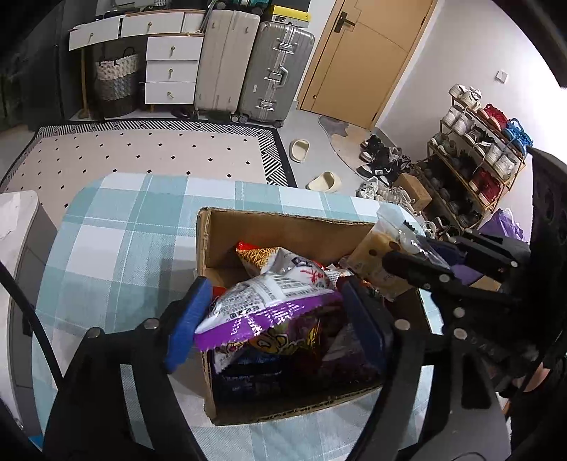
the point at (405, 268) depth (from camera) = 13.2 cm.
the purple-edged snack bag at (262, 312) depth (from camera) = 10.6 cm.
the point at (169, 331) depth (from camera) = 6.8 cm.
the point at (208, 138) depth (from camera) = 117.9 cm.
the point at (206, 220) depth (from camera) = 17.2 cm.
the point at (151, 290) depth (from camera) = 20.5 cm.
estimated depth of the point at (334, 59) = 156.2 cm.
